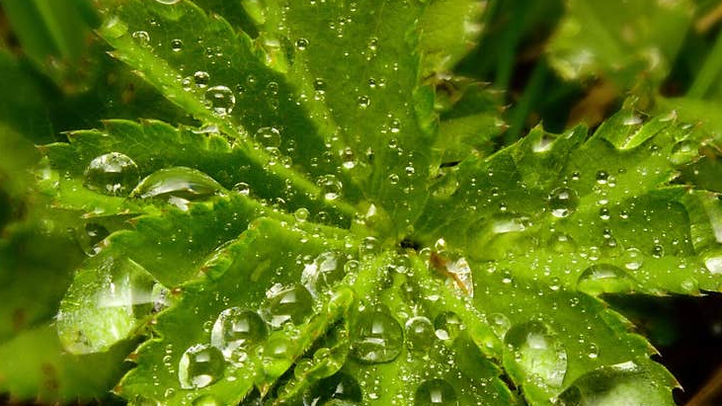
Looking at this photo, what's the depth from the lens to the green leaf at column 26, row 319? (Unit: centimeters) It's 7.7 cm away.
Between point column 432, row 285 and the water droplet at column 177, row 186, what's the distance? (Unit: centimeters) Close to 1.6 cm.
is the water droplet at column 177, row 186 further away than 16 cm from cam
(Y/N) N
